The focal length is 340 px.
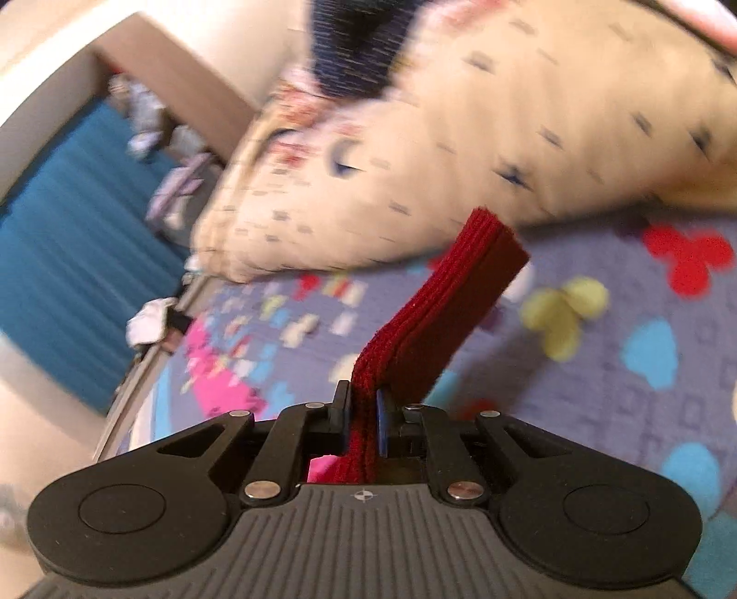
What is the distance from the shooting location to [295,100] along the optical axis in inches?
33.59

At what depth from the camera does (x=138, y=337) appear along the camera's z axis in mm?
1643

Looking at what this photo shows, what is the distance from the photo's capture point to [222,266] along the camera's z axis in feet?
3.415

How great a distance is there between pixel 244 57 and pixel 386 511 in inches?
85.97

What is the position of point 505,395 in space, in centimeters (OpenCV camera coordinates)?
(9.7, 5.9, 21.8)

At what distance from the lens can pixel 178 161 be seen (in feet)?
7.231

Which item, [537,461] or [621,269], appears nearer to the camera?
[537,461]

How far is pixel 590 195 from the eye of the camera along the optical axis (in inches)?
8.00

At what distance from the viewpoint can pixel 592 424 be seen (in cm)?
15.9

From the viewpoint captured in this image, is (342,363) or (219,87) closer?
(342,363)

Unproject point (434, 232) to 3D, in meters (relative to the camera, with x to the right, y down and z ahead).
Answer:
(0.070, -0.077, 0.333)

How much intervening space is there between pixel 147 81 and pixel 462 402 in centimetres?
237.5

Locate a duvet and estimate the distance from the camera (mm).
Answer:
(414, 152), 287 mm

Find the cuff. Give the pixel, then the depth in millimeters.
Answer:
(460, 295), 141 millimeters

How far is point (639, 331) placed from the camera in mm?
167

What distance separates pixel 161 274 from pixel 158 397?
1.453 meters

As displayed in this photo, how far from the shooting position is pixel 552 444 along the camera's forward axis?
0.070 metres

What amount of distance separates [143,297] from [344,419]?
2529 millimetres

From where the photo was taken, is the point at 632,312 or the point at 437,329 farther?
the point at 632,312
